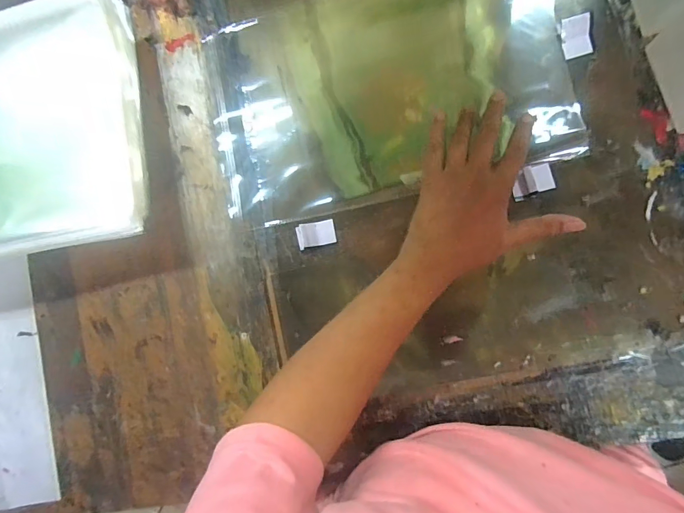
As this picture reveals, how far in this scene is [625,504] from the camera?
232 millimetres

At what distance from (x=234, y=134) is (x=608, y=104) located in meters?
0.396

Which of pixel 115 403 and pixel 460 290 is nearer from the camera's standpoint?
pixel 115 403

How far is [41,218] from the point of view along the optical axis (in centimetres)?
44.9

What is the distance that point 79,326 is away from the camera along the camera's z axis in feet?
1.592

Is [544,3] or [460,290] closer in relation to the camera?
[544,3]

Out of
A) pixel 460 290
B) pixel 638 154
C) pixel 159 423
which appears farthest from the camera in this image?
pixel 460 290

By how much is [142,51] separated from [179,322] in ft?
1.108

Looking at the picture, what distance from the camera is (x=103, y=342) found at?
479 millimetres

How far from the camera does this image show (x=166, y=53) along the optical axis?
48.3cm

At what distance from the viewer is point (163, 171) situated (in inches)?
18.62

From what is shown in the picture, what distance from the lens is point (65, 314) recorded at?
0.491 metres

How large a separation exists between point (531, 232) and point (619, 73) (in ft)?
0.590

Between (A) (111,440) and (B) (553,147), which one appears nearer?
(B) (553,147)

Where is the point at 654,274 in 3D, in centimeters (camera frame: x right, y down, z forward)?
(30.0, 1.7, 37.9)

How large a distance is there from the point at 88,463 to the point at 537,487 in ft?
1.617

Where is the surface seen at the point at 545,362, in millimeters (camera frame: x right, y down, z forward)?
(203, 105, 391)

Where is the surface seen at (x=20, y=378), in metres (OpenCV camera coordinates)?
(-0.399, 0.151, 0.488)

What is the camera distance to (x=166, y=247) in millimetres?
470

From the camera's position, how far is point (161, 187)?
18.58 inches

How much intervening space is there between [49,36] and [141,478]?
1.648 feet

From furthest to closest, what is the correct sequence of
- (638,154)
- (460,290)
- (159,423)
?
(460,290) > (159,423) > (638,154)

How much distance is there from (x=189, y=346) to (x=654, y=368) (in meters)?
0.483
